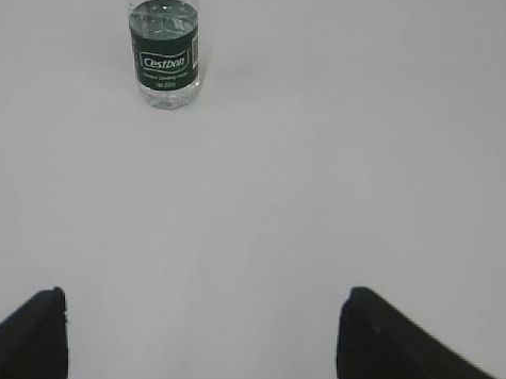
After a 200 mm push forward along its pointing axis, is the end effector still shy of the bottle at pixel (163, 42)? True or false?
True.
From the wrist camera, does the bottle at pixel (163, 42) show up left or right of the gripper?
With respect to the fingers, the bottle at pixel (163, 42) is located on the left.
